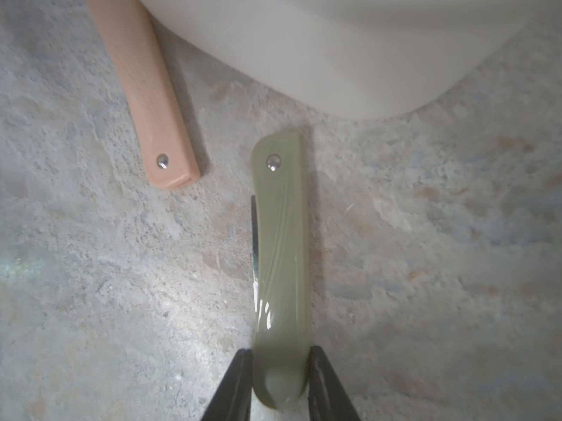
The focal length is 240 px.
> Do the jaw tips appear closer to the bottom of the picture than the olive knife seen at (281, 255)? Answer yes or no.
Yes.
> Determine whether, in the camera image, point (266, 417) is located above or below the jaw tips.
Point (266, 417) appears below the jaw tips in the camera image.
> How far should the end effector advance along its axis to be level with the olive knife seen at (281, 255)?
The approach-axis offset between the TCP and the olive knife seen at (281, 255) is 1.1 centimetres.
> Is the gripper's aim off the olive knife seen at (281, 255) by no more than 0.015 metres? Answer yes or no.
No.
